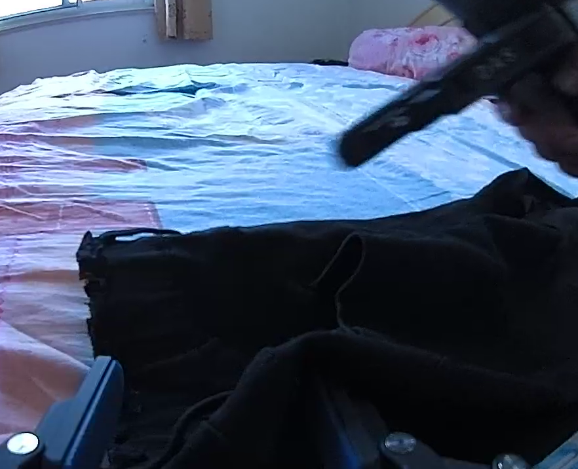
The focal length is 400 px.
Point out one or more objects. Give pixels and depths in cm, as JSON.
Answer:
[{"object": "pink pillow", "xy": [405, 44], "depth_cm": 143.6}]

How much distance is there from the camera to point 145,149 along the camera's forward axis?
403 millimetres

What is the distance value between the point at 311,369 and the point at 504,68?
0.529ft

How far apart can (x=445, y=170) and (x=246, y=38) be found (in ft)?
7.06

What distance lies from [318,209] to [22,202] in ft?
0.74

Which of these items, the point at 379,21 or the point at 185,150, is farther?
the point at 379,21

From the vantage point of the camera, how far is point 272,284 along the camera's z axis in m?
0.17

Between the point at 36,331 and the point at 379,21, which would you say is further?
the point at 379,21

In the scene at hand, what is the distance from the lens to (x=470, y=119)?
0.78m

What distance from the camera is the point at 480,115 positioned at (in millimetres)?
862

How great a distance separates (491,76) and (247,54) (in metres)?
2.38

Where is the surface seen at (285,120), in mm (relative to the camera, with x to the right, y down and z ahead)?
(-1, -163, 564)

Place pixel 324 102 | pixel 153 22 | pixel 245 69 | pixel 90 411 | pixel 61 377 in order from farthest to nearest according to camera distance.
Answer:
pixel 153 22 → pixel 245 69 → pixel 324 102 → pixel 61 377 → pixel 90 411

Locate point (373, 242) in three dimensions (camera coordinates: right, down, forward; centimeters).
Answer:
(3.4, 0.3, 15.7)

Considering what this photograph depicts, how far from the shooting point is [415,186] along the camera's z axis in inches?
14.89

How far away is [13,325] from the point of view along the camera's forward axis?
155 millimetres

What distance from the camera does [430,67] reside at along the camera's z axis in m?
1.36

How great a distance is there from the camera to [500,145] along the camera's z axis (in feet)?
2.01
